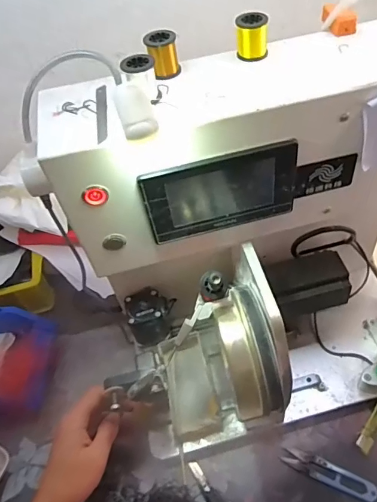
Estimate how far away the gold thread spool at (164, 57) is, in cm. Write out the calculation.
Opposite edges: (158, 29), (165, 80)
Real size ≈ 4.3 cm
Size in pixels = √((165 - 158)² + (80 - 29)²) = 51 px
Focal length ≈ 430 px
Depth = focal length × real size / size in pixels = 430 × 4.3 / 51 = 36.3 cm
